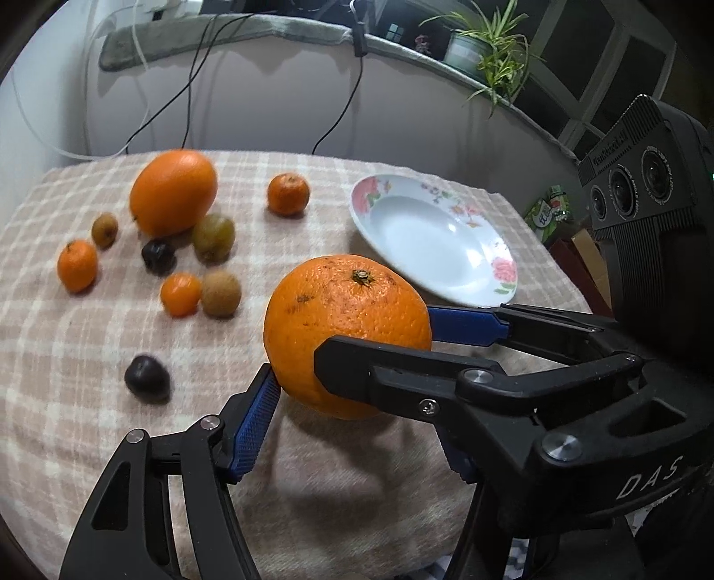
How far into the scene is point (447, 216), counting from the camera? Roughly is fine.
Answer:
Its depth is about 29 centimetres.
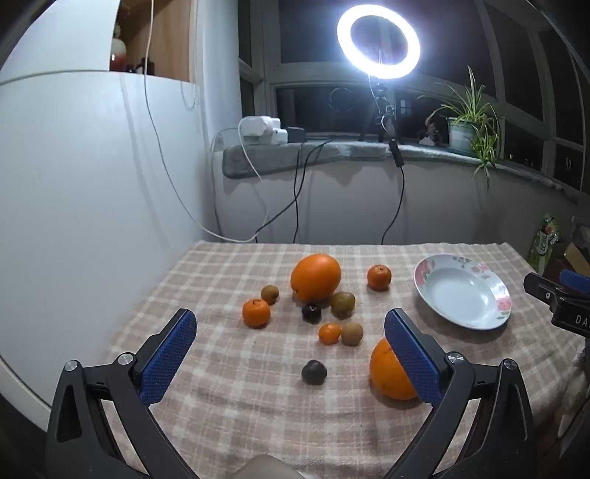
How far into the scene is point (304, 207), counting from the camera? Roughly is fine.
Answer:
Its depth is about 59 centimetres.
